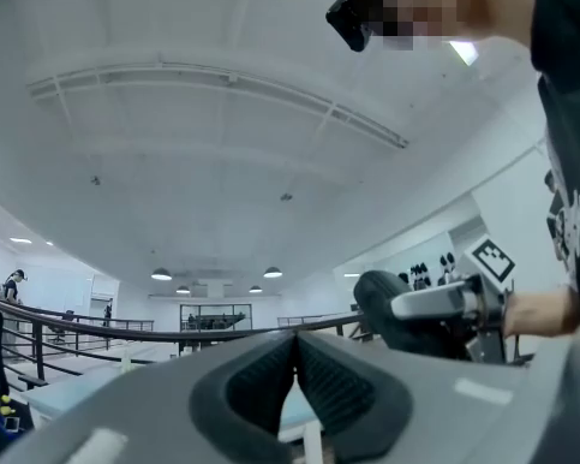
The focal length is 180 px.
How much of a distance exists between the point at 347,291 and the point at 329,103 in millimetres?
4710

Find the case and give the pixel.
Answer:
(383, 303)

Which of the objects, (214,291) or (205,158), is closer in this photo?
(205,158)

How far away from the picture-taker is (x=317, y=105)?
222.0cm

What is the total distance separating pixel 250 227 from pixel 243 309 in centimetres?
379.6

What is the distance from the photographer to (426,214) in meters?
2.479

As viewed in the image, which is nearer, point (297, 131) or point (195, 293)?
point (297, 131)

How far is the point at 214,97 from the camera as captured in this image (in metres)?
2.064

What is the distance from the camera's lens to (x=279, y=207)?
450.1 cm

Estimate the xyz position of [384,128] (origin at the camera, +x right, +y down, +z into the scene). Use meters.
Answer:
(1.500, -1.683, 2.488)

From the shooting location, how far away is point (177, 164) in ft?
9.661

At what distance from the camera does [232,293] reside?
7.558 m

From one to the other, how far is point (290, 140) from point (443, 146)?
8.187 feet

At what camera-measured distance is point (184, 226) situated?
4705mm

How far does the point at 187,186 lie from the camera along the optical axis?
137.96 inches

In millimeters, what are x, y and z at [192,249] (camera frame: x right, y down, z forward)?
(-3416, 585, 5898)

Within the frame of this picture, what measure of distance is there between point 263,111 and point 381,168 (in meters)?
2.451

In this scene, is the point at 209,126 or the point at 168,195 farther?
the point at 168,195
